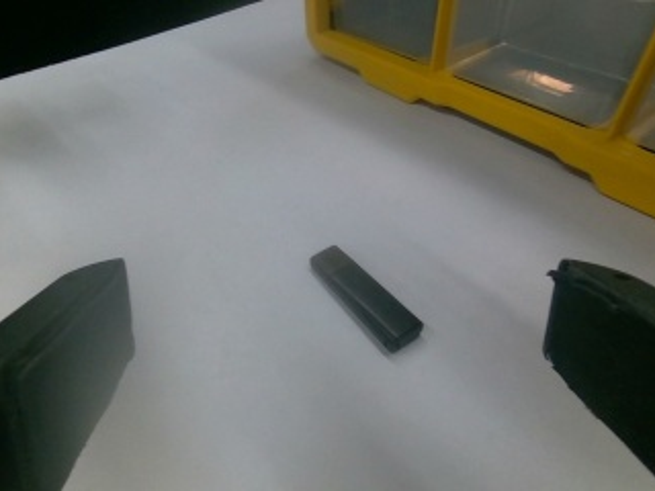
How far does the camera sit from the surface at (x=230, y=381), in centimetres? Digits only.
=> 17.9
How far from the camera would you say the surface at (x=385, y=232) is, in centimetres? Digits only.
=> 23.7
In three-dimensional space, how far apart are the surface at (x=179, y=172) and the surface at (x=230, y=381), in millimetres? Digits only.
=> 157
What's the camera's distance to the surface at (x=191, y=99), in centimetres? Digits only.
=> 35.6
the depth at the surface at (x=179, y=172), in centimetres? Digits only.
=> 28.4
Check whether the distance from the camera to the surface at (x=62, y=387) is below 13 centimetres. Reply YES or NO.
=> YES.
